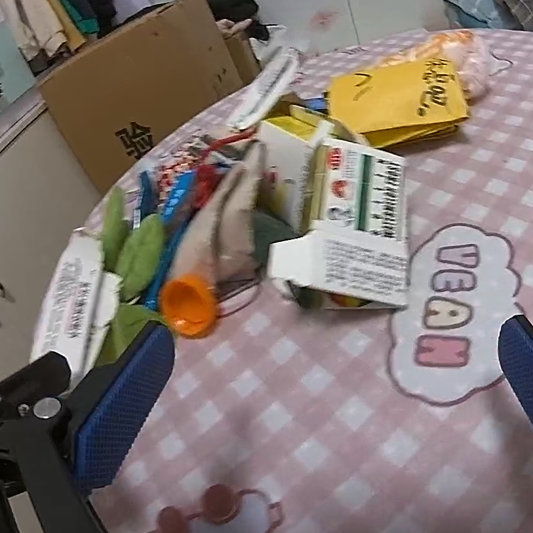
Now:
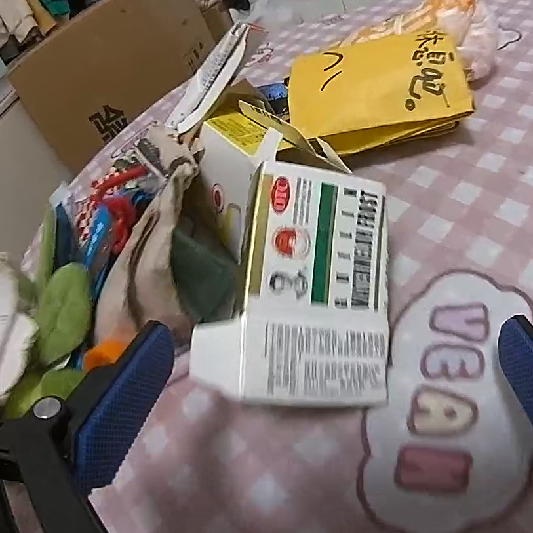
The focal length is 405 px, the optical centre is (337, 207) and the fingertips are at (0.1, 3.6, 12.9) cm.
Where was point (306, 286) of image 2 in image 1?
[352, 218]
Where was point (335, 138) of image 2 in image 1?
[367, 134]
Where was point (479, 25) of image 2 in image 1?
[475, 54]
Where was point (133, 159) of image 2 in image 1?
[200, 147]
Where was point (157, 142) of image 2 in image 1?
[219, 136]
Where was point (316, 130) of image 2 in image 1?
[350, 129]
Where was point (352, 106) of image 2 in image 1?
[377, 112]
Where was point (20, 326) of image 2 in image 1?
[108, 276]
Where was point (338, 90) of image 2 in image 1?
[367, 101]
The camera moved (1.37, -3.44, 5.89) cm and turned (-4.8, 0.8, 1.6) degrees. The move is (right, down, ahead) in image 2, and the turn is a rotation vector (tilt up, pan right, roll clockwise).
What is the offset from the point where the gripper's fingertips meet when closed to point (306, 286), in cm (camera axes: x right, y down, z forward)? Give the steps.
Match in image 1: (352, 218)
Lens distortion: small
Corrected for the turn = (352, 218) rotated by (4.8, -0.8, -1.6) degrees = (346, 184)
Shift in y = 184 - 286 = -102 px
Pixels from centre = 184 - 207 = -23 px
Depth = (focal length * move down - pixels from centre * move ahead) / shift = (405 * (-3.44) - (-23) * 5.89) / (-102) = (-1393.2 - (-135.47)) / (-102) = -1257.73 / (-102) = 12.3 cm
Right of the camera = (x - centre x) * depth / focal length = (306 - 337) * 12.3 / 405 = -0.9 cm
Down from the camera = (y - centre y) * depth / focal length = (286 - 207) * 12.3 / 405 = 2.4 cm
From the fingertips = (right, down, depth) - fingertips = (-0.9, 2.4, 12.3) - (0.1, 3.6, 12.9) = (-1.0, -1.2, -0.6) cm
Would closing now pinch that exact spot? maybe
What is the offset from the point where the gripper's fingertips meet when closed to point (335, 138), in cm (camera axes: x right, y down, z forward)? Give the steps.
Match in image 1: (367, 134)
Lens distortion: small
Corrected for the turn = (367, 134) rotated by (4.8, -0.8, -1.6) degrees = (359, 98)
Shift in y = 98 - 138 = -40 px
Pixels from centre = 98 - 207 = -109 px
Depth = (focal length * move down - pixels from centre * move ahead) / shift = (405 * (-3.44) - (-109) * 5.89) / (-40) = (-1393.2 - (-642.01)) / (-40) = -751.19 / (-40) = 18.8 cm
Right of the camera = (x - centre x) * depth / focal length = (335 - 337) * 18.8 / 405 = -0.1 cm
Down from the camera = (y - centre y) * depth / focal length = (138 - 207) * 18.8 / 405 = -3.2 cm
From the fingertips = (right, down, depth) - fingertips = (-0.1, -3.2, 18.8) - (0.1, 3.6, 12.9) = (-0.2, -6.8, 5.9) cm
Would closing now pinch that exact spot? no
